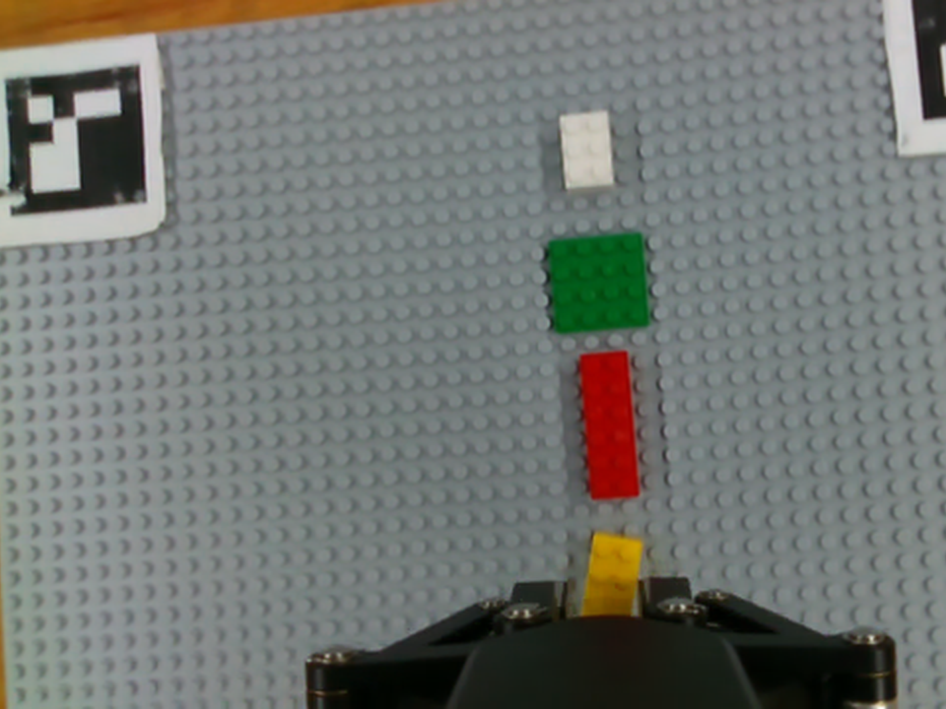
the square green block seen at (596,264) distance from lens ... 11.7 inches
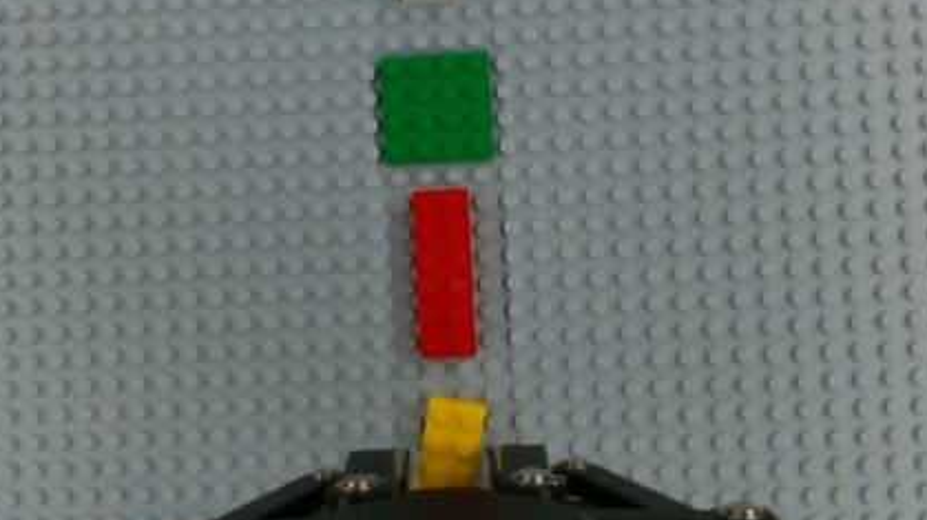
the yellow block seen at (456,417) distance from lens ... 10.6 inches
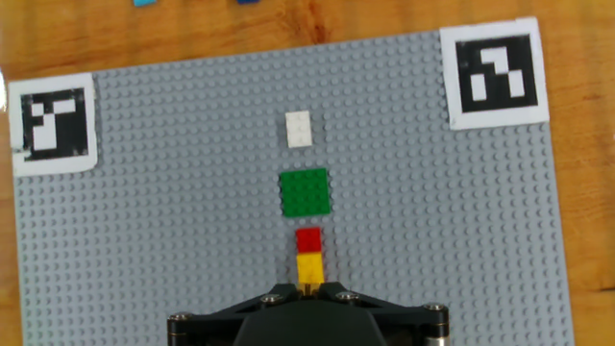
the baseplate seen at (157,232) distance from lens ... 12.1 inches
